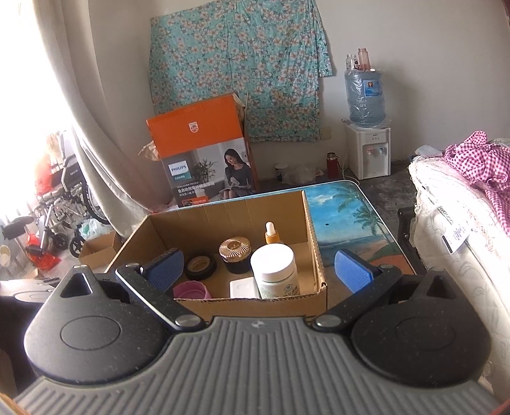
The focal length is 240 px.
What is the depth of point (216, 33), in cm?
144.7
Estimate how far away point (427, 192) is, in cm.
47.9
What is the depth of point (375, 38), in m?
1.33
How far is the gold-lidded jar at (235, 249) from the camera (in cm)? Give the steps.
Physical size ~ 6.9 cm
Edge pixels: (235, 236), (235, 273)
Size in pixels = 273 - 236 = 37 px
Distance = focal length * physical size / size in pixels = 240 * 6.9 / 37 = 44.8 cm
